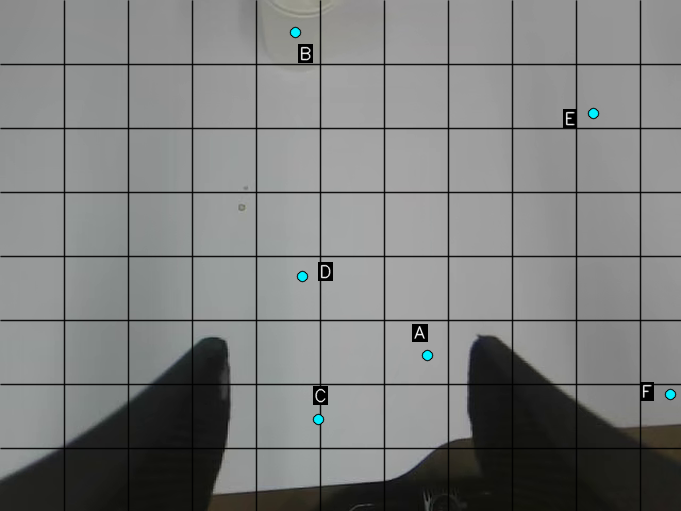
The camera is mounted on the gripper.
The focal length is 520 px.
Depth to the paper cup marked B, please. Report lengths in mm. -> about 419 mm
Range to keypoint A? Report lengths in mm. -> about 415 mm
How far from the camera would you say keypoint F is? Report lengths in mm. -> about 434 mm
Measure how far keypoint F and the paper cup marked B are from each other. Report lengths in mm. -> about 424 mm
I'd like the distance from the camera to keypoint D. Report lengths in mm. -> about 420 mm
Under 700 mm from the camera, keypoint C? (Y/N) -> Y
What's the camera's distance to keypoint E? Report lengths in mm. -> about 510 mm
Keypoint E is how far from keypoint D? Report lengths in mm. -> about 327 mm
